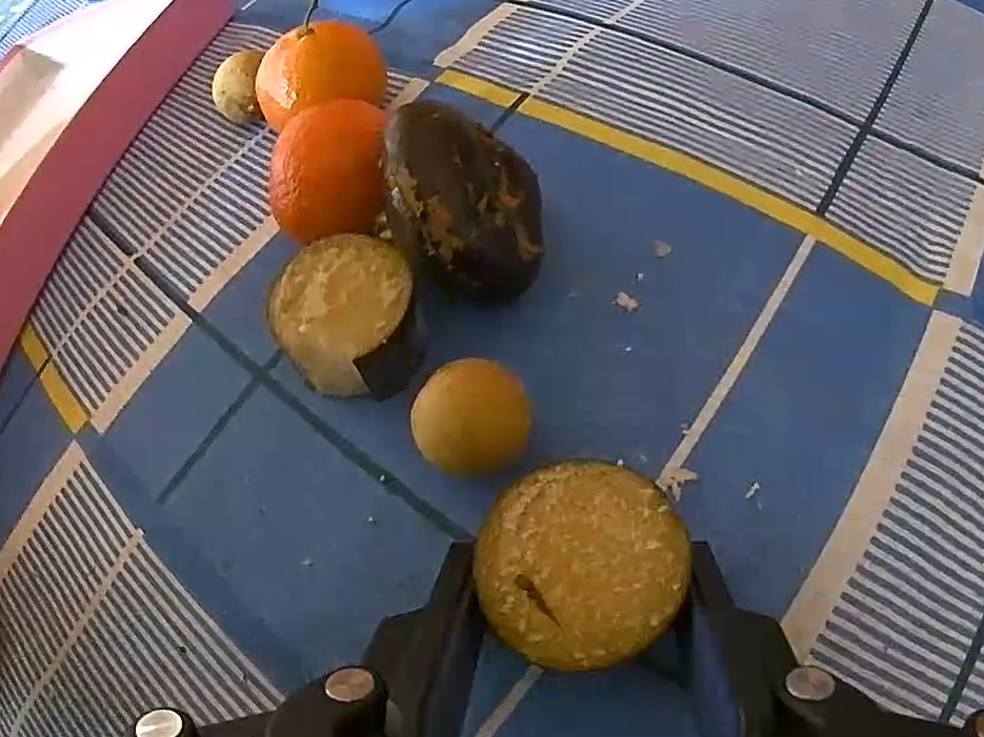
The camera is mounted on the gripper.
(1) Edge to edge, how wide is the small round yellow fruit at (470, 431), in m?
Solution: 0.024 metres
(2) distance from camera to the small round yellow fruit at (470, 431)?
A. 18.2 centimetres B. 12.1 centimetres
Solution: B.
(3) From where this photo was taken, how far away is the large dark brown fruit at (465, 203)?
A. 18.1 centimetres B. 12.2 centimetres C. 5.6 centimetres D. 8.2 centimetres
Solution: B.
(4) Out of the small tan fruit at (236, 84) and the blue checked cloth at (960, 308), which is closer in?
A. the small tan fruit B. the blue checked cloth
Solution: B.
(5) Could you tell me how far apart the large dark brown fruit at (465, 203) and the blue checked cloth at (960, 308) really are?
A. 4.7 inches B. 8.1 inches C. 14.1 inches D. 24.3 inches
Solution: A.
